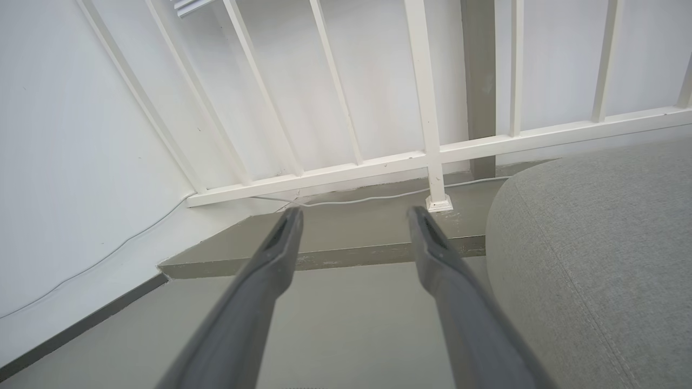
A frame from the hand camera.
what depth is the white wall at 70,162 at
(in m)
0.717
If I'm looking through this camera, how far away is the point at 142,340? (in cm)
75.4
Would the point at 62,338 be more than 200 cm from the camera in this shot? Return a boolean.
false
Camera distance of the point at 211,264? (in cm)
88.4
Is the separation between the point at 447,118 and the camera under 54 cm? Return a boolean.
false
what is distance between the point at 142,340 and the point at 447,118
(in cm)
117.1
